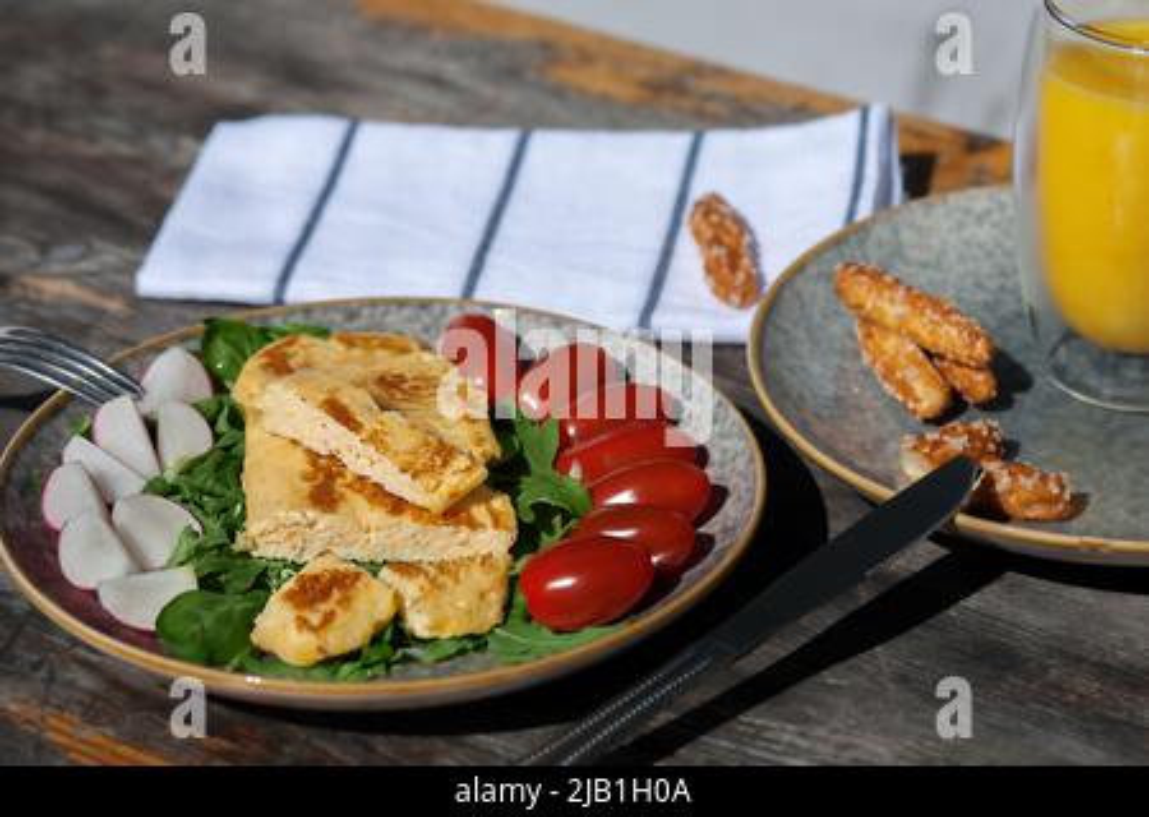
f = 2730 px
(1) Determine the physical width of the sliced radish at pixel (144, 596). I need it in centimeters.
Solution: Something like 2 centimeters.
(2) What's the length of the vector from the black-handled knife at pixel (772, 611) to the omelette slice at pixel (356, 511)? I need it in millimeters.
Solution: 141 millimeters or so.
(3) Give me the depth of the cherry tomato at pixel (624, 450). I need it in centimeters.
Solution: The depth is 96 centimeters.
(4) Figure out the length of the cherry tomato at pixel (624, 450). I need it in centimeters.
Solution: It comes to about 5 centimeters.
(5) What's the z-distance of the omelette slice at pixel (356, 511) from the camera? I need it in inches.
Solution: Close to 36 inches.
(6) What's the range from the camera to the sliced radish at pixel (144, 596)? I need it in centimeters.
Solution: It's roughly 88 centimeters from the lens.
